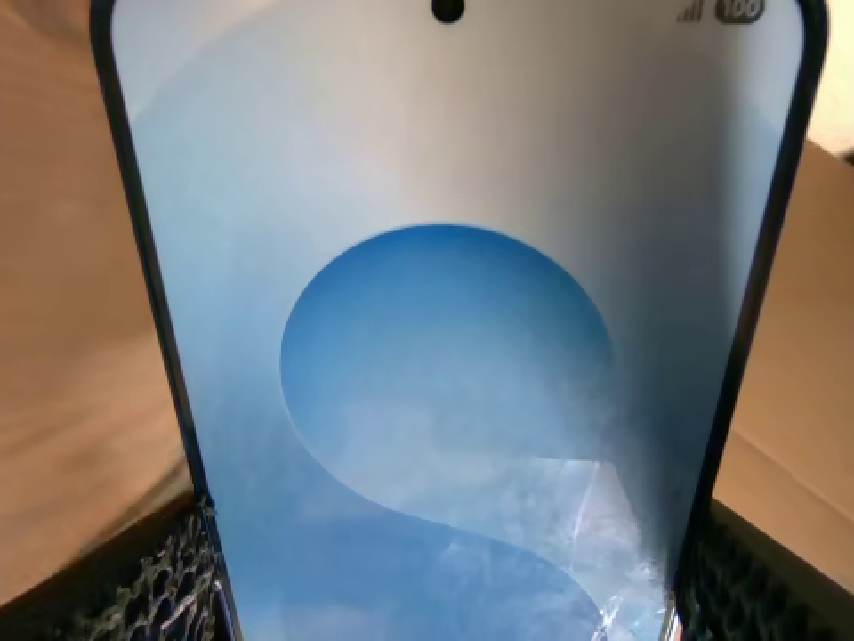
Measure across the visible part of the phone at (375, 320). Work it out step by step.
Real size ~ 7.5 cm
Edges: (157, 320), (755, 320)
Size in pixels = 755 - 157 = 598 px
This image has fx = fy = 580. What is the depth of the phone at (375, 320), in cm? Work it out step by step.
Distance from the camera = focal length * real size / size in pixels = 580 * 7.5 / 598 = 7.3 cm
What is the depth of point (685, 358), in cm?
7.3
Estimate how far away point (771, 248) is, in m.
0.068
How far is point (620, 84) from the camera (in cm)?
6.1
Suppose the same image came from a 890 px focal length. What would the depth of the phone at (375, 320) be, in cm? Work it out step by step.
Distance from the camera = focal length * real size / size in pixels = 890 * 7.5 / 598 = 11.2 cm
